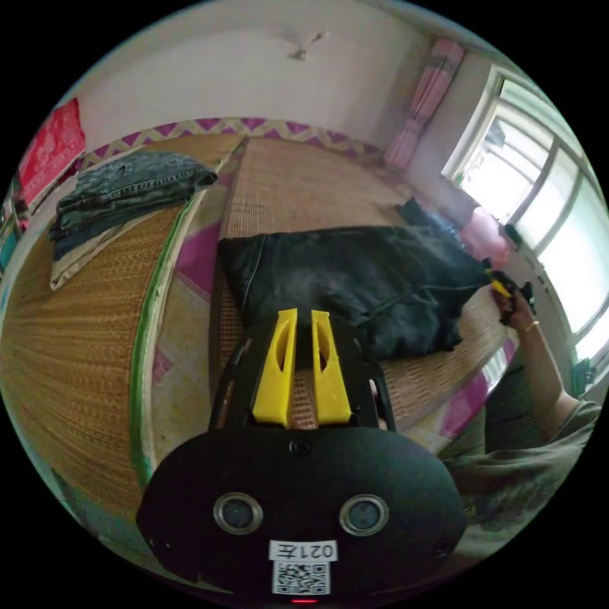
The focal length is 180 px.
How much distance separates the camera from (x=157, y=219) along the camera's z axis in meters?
0.274

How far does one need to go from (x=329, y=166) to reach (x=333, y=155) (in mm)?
498

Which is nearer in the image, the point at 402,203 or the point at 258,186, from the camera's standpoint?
the point at 258,186

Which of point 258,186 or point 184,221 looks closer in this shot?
point 184,221

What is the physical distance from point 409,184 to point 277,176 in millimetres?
1500

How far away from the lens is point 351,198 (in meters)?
0.577

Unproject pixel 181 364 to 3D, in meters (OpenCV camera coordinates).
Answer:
(-0.160, 0.068, 0.190)

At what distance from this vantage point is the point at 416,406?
222 mm

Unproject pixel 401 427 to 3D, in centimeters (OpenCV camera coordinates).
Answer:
(13.3, 16.6, 20.2)

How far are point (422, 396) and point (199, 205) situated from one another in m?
0.616

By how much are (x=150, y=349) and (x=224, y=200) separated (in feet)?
1.318

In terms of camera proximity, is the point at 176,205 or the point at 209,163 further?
the point at 209,163

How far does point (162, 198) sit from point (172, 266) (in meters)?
0.187

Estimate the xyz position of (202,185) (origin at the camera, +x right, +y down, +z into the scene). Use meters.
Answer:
(-0.239, -0.282, 0.305)

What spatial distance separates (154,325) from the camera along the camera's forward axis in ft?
0.641

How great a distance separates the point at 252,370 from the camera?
3.07 inches

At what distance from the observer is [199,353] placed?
0.204 metres

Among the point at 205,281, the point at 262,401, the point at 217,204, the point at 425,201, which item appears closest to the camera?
the point at 262,401

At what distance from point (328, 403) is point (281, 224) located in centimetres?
38.5

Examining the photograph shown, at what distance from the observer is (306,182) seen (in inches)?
22.32

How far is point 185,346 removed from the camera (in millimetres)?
203

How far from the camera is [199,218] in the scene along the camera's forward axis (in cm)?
33.3

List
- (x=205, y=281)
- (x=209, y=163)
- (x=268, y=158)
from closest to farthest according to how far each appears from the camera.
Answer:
(x=205, y=281) → (x=209, y=163) → (x=268, y=158)
